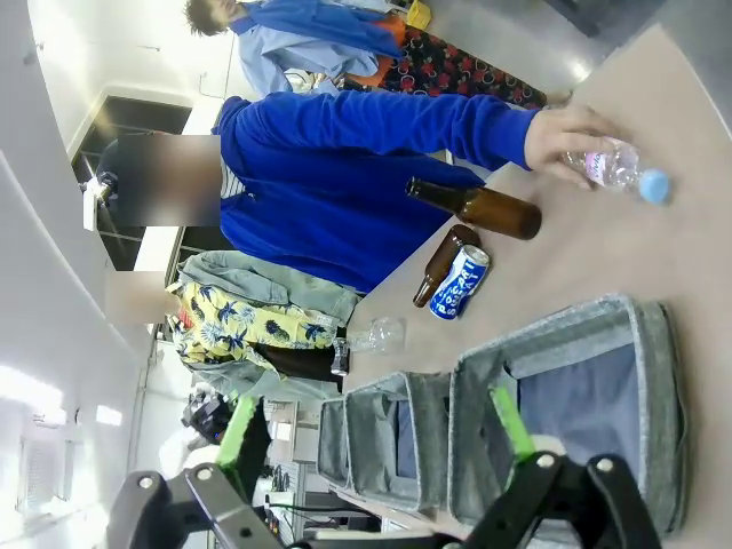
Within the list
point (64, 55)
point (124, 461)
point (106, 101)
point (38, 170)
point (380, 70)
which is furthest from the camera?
point (124, 461)

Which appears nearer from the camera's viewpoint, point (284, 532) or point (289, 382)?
point (289, 382)

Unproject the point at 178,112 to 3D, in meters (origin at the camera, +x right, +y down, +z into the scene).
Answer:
(-2.259, -2.063, 4.319)

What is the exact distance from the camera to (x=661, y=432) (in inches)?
9.77

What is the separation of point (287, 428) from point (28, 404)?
6.287 feet

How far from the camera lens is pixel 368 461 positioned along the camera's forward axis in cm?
80.7

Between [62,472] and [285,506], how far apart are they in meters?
2.151

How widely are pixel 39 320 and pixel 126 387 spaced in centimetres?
262.4

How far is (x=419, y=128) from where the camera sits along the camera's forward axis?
1.959 ft

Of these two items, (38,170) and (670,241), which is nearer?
(670,241)

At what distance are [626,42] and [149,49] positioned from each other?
4289 mm

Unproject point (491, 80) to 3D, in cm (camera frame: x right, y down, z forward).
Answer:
(49.9, -81.6, 146.7)

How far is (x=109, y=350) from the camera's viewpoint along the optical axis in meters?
3.924

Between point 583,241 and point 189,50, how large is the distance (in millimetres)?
4504

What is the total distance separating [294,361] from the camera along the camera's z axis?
142.2 centimetres

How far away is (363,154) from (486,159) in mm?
372

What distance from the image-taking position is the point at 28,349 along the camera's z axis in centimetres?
215.4

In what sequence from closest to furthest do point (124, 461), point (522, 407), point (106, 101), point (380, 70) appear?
point (522, 407), point (380, 70), point (106, 101), point (124, 461)

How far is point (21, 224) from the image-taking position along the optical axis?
196.6 cm

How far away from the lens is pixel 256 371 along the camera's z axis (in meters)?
1.527

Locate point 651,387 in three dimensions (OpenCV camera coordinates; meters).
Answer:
(0.218, 0.079, 0.256)

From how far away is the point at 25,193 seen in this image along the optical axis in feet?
6.329

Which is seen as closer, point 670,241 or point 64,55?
point 670,241
